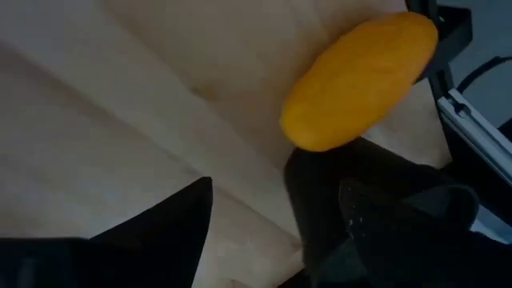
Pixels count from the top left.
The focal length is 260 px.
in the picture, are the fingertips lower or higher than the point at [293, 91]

lower

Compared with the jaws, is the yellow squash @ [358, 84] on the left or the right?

right

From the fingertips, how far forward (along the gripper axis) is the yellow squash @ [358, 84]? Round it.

2 in

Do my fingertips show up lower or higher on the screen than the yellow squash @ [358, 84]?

lower

